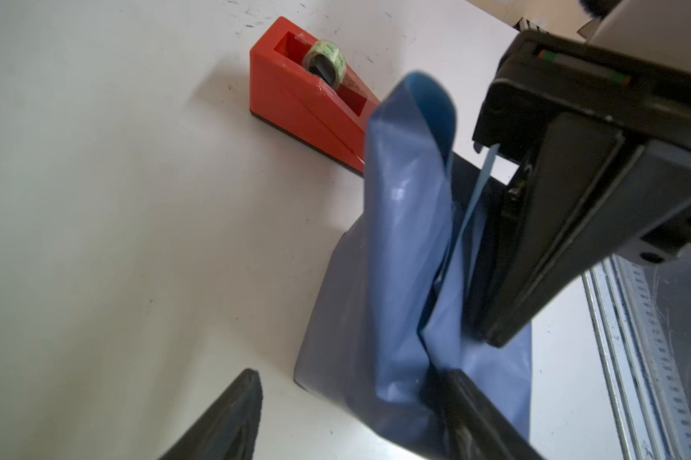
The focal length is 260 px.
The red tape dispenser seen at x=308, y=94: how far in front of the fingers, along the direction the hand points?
About 7.6 in.
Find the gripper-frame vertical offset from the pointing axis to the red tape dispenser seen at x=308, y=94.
I'd say 3.4 in up.
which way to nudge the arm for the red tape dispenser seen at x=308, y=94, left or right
Left, no doubt.
